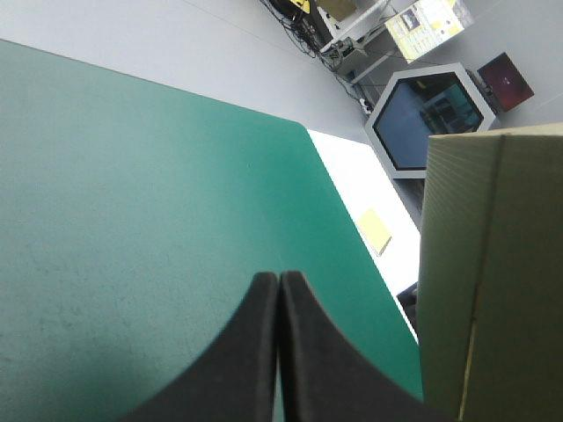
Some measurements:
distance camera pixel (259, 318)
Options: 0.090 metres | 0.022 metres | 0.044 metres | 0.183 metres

0.090 metres

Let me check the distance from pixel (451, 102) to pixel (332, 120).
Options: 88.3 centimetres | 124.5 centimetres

88.3 centimetres

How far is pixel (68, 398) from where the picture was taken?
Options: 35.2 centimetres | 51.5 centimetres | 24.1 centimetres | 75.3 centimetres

35.2 centimetres

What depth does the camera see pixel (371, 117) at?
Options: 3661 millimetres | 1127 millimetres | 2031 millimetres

3661 millimetres

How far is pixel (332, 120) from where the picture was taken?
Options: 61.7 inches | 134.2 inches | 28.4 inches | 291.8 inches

134.2 inches

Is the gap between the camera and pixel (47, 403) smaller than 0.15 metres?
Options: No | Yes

No

